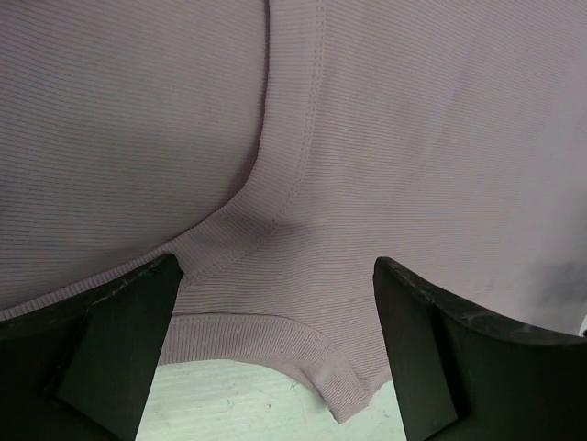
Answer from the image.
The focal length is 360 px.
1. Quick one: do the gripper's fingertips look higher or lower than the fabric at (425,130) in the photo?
lower
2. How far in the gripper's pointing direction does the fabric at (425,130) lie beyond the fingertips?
7.7 cm
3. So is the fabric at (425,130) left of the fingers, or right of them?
right
